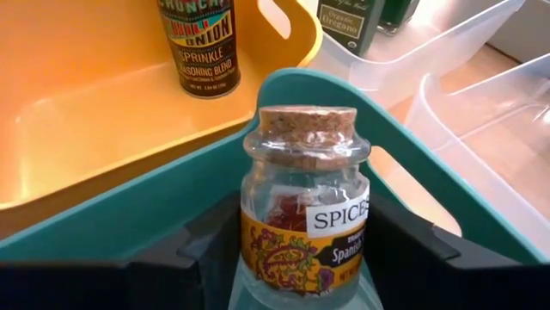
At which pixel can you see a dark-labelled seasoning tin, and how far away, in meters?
[199, 45], 0.187 meters

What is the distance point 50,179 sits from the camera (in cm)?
18.8

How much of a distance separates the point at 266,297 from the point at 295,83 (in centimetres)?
9.2

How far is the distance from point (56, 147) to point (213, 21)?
147 millimetres

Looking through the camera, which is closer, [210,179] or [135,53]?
[210,179]

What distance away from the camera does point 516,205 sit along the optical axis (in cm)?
18.3

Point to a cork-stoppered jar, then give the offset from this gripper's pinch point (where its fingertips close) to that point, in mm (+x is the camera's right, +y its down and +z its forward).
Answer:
(305, 215), offset (-1, 0, -25)

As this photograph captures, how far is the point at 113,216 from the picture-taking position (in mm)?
135

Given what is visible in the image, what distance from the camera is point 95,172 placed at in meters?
0.133

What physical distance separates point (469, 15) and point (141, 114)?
31.6 cm

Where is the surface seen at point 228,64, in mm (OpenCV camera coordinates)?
(-34, -68, 208)

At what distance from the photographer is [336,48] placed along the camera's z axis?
0.572 ft

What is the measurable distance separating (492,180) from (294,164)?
184mm

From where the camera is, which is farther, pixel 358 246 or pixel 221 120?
pixel 221 120

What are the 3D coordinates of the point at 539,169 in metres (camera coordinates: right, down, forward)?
(0.190, 0.010, 0.198)

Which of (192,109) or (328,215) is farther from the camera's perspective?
(192,109)

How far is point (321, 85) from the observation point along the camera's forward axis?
0.425 feet

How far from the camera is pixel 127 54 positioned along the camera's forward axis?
0.219 m

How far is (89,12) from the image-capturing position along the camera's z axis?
7.35 inches
